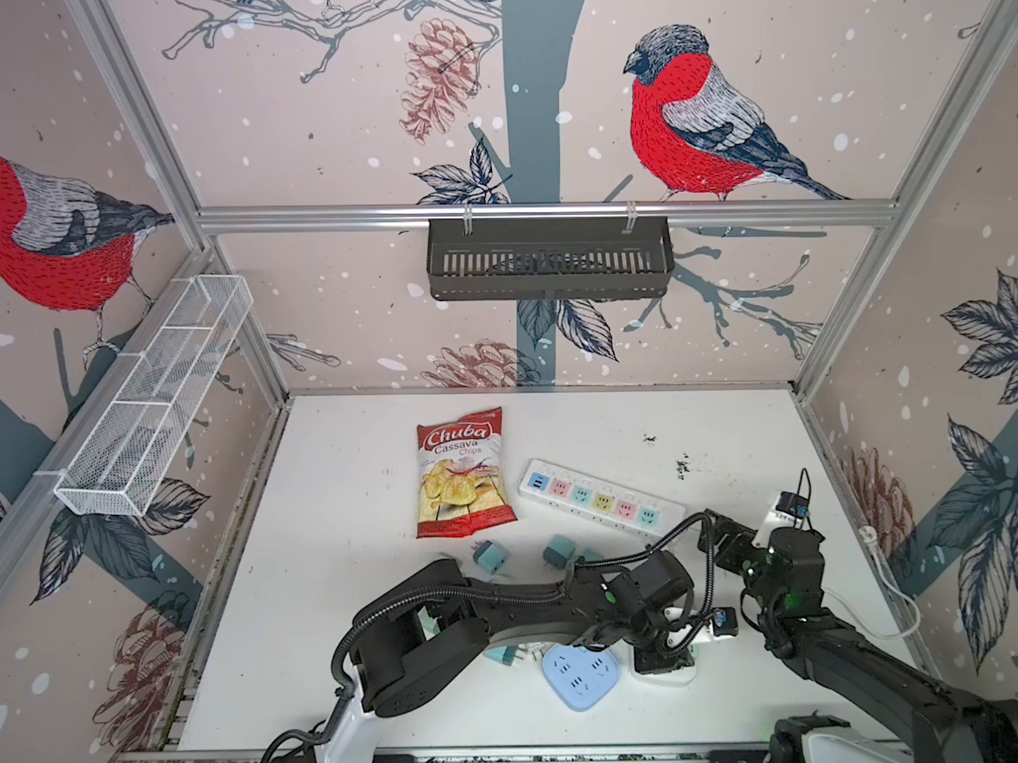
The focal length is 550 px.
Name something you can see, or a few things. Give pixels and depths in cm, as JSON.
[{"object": "blue square power socket", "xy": [580, 677], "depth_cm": 81.3}, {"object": "white power cable", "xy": [870, 533], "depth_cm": 102.0}, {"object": "red Chuba cassava chips bag", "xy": [462, 487], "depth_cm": 100.9}]
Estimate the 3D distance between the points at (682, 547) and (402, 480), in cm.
53.9
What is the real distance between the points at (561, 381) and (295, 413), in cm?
59.9
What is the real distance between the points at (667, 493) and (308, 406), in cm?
79.0
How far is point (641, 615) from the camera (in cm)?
70.8
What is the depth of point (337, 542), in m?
1.00
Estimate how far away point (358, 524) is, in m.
1.02
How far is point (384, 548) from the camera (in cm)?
99.5
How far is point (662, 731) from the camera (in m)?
0.80
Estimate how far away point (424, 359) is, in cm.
122.5
